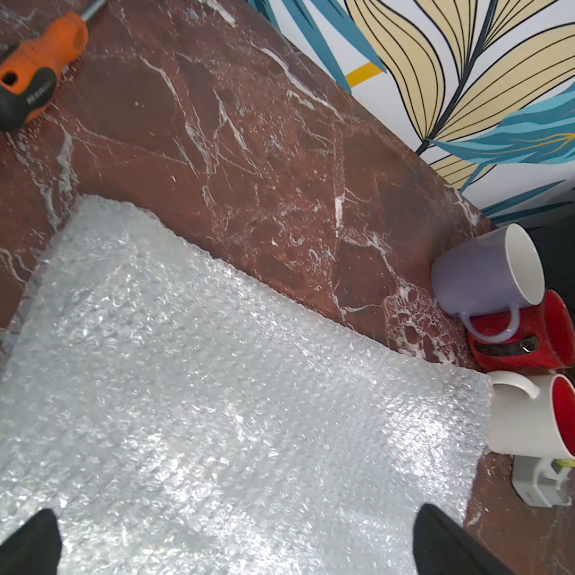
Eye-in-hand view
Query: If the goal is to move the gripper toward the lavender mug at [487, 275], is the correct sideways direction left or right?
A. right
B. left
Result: A
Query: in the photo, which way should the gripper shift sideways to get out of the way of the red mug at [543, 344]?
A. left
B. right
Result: A
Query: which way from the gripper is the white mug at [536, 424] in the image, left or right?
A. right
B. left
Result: A
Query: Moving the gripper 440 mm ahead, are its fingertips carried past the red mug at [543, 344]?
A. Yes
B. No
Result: A
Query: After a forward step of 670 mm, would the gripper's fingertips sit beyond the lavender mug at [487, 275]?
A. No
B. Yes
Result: B
